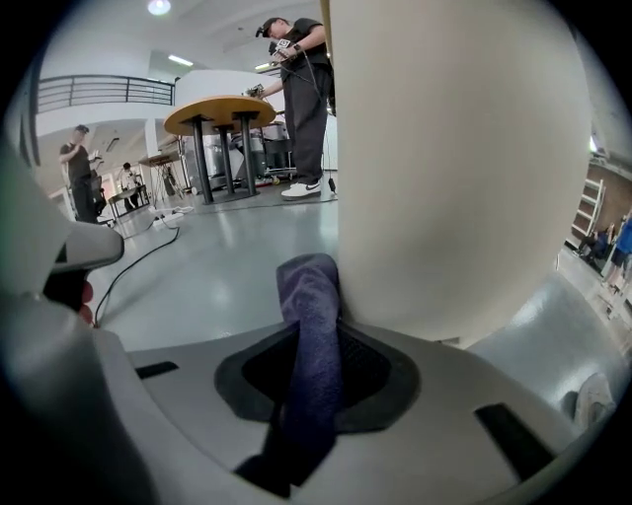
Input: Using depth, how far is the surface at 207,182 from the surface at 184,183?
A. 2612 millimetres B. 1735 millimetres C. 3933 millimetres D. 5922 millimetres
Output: C
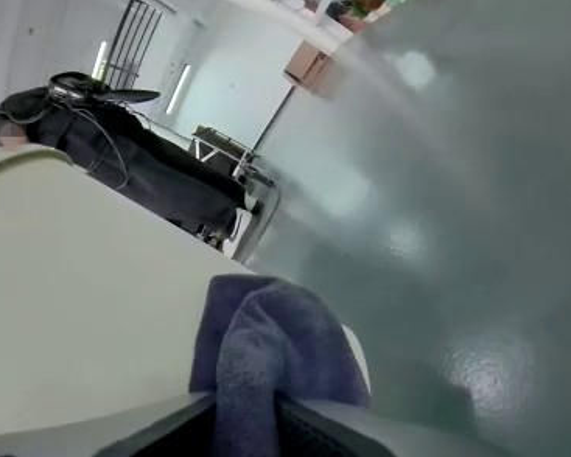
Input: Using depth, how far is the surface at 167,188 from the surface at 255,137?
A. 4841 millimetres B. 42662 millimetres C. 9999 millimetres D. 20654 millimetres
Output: A
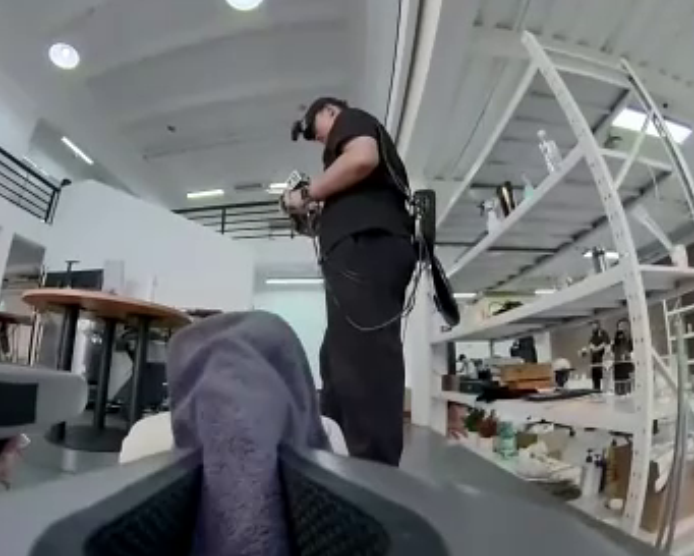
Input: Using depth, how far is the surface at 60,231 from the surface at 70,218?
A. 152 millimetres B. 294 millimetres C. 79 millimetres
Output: B
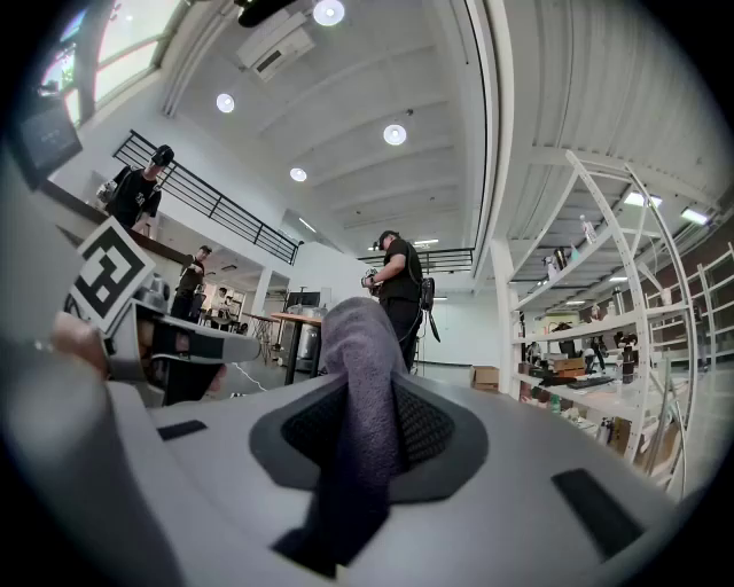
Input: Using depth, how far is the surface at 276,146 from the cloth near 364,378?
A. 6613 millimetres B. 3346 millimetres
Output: A
